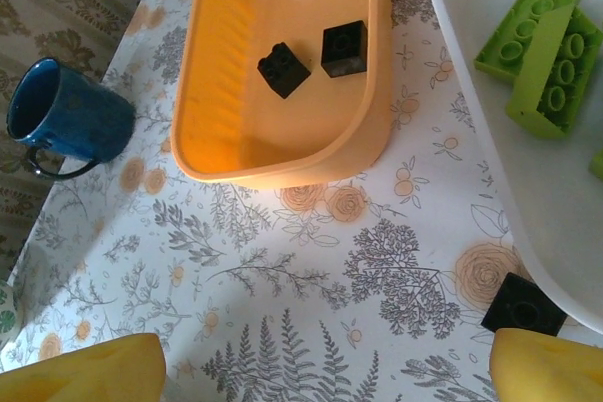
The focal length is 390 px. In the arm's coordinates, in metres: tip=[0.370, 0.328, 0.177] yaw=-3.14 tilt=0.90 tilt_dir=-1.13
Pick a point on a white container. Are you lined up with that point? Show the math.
White container: at (576, 232)
Spot straight below the gripper: (455, 345)
Offset right in the picture ≈ 0.071 m
Offset up in the picture ≈ 0.056 m
Picture right, in the arm's axes = (cos(yaw), sin(yaw)) = (cos(-3.14), sin(-3.14)) = (-1.000, -0.002)
Picture up, in the arm's axes = (-sin(yaw), cos(yaw)) = (0.002, -1.000)
Move = offset right · picture right + offset up · picture up = 0.071 · (-1.000, -0.002) + 0.056 · (0.002, -1.000) = (-0.071, -0.056) m
Target = tip + move = (0.370, 0.328) + (-0.071, -0.056) = (0.299, 0.272) m
Length of the move = √((-0.071)² + (-0.056)²) = 0.090 m
Lined up (within 0.02 m)? 0.090 ≥ 0.02, so no
